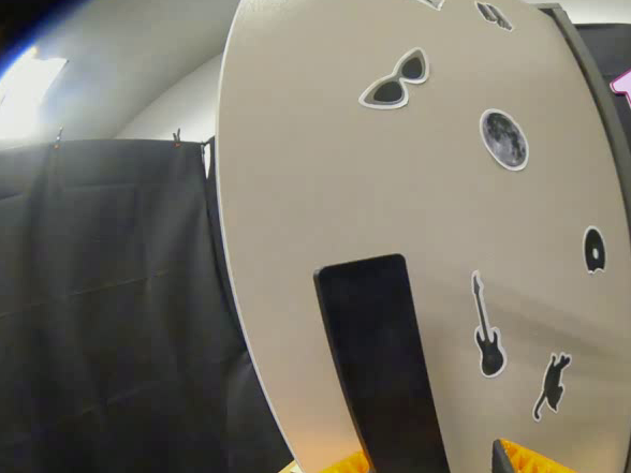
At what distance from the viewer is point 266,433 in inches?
40.44

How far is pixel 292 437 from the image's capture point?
0.368 feet

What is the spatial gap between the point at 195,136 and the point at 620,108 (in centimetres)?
152.5

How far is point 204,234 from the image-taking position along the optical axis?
122.5 centimetres

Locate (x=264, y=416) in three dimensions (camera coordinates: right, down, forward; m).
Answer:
(-0.220, 0.673, 1.054)

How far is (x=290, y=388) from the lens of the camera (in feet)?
0.384

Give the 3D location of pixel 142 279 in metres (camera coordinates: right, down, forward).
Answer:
(-0.583, 0.122, 1.055)

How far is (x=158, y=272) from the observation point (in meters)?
1.097

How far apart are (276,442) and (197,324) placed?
1.738 ft

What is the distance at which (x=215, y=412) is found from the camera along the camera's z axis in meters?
0.997

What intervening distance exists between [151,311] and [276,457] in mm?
697

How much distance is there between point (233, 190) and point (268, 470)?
1251 mm

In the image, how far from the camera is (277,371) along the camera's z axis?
11.7 centimetres

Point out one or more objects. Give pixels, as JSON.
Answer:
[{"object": "cat", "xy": [553, 385]}, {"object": "moon", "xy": [502, 138]}, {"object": "guitar", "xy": [485, 336]}]

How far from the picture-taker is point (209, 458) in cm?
91.1
